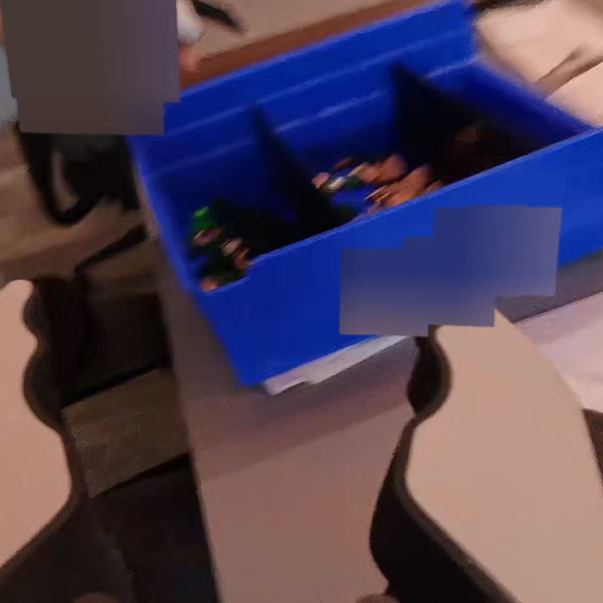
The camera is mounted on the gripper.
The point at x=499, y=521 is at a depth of 7.2 cm.
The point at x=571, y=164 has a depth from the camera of 29.0 cm.
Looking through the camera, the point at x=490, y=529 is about 7.0 cm away.
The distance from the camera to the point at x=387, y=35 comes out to 43.0 cm.
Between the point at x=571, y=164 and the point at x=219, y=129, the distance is 24.3 cm.
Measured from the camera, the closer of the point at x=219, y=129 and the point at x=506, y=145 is the point at x=506, y=145.
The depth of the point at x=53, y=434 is 7.6 cm.
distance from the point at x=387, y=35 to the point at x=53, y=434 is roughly 42.9 cm
